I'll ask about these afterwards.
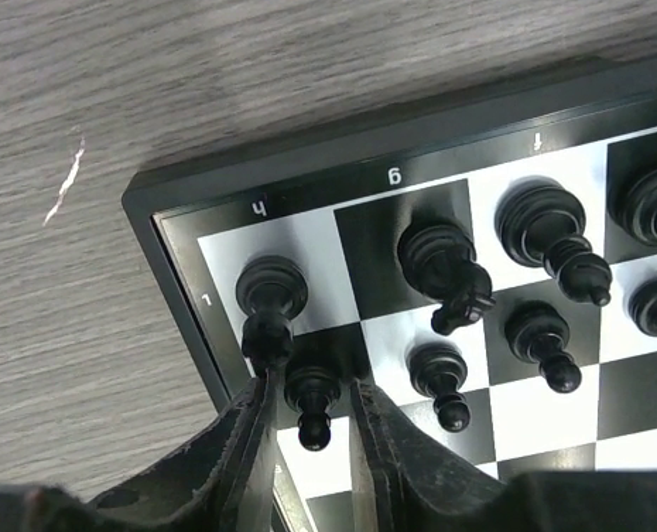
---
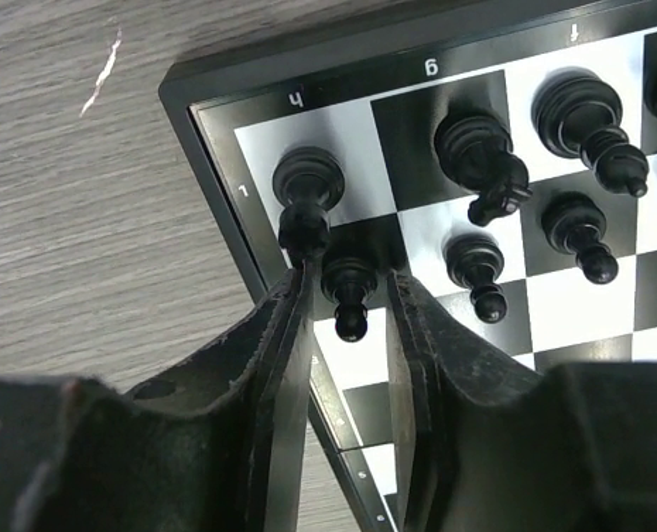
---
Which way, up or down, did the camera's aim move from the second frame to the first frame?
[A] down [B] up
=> B
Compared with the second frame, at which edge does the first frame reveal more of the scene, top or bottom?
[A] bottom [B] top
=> B
